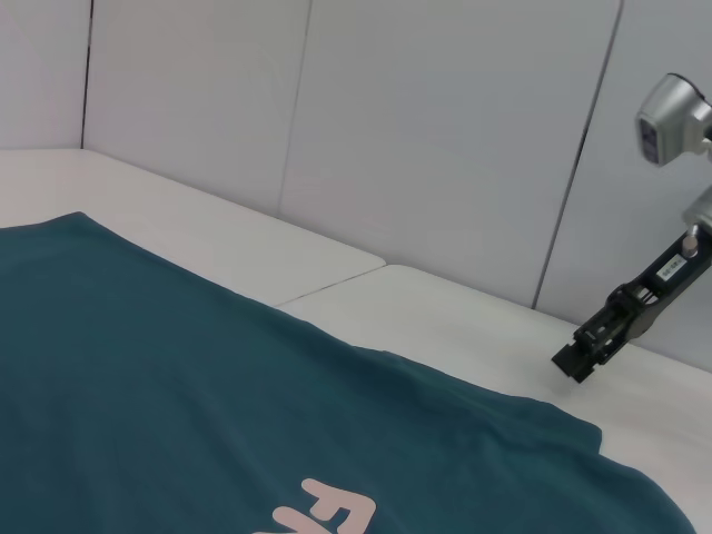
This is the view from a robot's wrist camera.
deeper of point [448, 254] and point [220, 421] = point [448, 254]
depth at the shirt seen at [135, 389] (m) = 0.46
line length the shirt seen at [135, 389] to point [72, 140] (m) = 0.76
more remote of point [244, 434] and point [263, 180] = point [263, 180]
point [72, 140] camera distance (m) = 1.10
